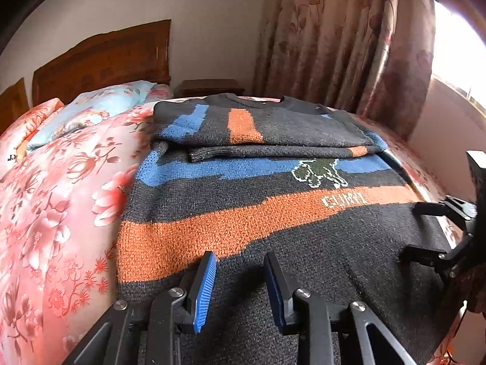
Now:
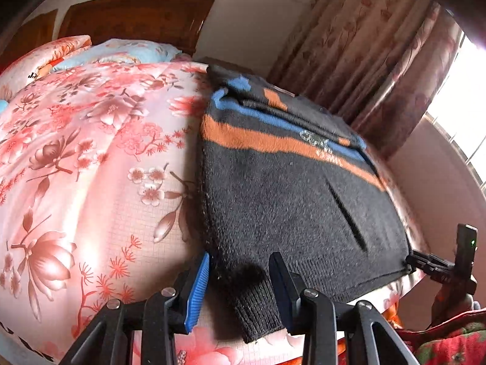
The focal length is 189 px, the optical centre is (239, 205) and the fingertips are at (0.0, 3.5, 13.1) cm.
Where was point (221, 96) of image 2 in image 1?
[155, 160]
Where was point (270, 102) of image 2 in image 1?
[234, 138]
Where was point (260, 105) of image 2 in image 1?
[219, 151]
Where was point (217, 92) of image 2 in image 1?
[149, 156]
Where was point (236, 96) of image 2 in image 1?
[182, 147]
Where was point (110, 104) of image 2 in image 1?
[38, 228]
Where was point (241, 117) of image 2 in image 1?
[186, 189]
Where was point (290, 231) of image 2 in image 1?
out of view
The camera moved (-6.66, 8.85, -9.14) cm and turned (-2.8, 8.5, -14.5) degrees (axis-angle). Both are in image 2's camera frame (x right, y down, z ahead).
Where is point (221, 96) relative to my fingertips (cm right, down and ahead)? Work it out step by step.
Same point in image 1: (155, 160)
Lens distortion: noticeable, but triangulation still works here
With the camera's turn undone = (155, 160) rotated by (2.8, -8.5, 14.5) degrees = (134, 121)
Shift in x = 134 - 221 = -87 px
Pixels from centre = 134 - 239 = -105 px
Depth = (focal length * move right - pixels from centre * move ahead) / shift = (189 * (-6.66) - (-105) * (-9.14)) / (-87) = (-1258.74 - 959.7) / (-87) = -2218.44 / (-87) = 25.5 cm
Right of the camera: about -2.8 cm
Down from the camera: about -16.8 cm
From the fingertips = (right, down, depth) - fingertips = (-2.8, -16.8, 25.5) - (0.0, 3.5, 13.1) = (-2.8, -20.3, 12.4) cm
Would the fingertips close on that exact spot? no
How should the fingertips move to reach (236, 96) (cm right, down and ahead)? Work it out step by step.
Same point in image 1: (182, 147)
Lens distortion: noticeable, but triangulation still works here
With the camera's turn undone = (182, 147) rotated by (2.8, -8.5, 14.5) degrees = (168, 116)
Shift in x = 168 - 236 = -68 px
Pixels from centre = 168 - 239 = -71 px
Depth = (focal length * move right - pixels from centre * move ahead) / shift = (189 * (-6.66) - (-71) * (-9.14)) / (-68) = (-1258.74 - 648.94) / (-68) = -1907.68 / (-68) = 28.1 cm
Right of the camera: about -0.5 cm
Down from the camera: about -18.4 cm
From the fingertips = (right, down, depth) - fingertips = (-0.5, -18.4, 28.1) - (0.0, 3.5, 13.1) = (-0.5, -21.9, 15.0) cm
Would the fingertips close on that exact spot? no
